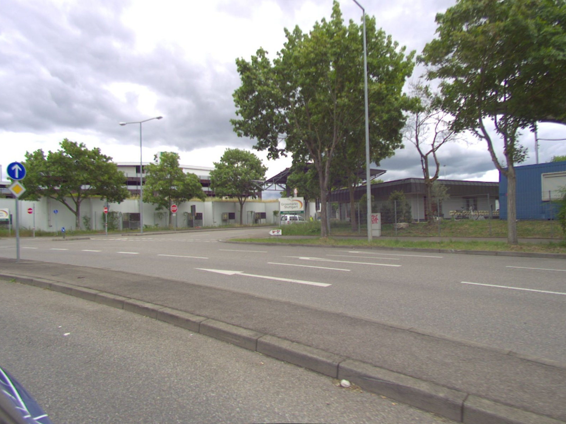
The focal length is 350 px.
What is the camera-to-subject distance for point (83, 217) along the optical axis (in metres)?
45.1

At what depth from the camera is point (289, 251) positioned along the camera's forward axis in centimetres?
1621

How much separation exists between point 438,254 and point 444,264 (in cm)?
364

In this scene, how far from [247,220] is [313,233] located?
1500 inches

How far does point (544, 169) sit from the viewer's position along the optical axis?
1808 cm

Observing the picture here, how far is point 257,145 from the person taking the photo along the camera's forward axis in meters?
22.6

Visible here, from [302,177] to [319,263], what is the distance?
2264cm

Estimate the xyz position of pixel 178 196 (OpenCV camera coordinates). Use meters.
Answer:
(-14.99, -2.09, 51.33)

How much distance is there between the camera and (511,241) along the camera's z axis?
1500 cm

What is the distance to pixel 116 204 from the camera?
159ft

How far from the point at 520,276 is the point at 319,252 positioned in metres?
8.53

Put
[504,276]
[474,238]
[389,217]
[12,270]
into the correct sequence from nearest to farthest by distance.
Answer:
[504,276] → [12,270] → [474,238] → [389,217]

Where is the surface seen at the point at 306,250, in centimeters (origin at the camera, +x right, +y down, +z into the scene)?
(110, 177, 1646)

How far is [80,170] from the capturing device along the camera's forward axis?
134 feet

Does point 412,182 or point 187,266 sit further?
point 412,182

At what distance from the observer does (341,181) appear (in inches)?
1264

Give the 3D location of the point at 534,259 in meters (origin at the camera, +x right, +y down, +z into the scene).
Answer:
(7.82, 1.45, 10.78)

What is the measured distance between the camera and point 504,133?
14.1 metres

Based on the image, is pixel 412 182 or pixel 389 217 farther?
pixel 412 182

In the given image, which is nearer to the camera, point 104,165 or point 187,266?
point 187,266

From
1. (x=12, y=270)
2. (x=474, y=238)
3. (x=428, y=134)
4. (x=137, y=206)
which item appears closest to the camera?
(x=12, y=270)

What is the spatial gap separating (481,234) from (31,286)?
62.3 feet

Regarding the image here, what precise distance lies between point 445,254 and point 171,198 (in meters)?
47.4
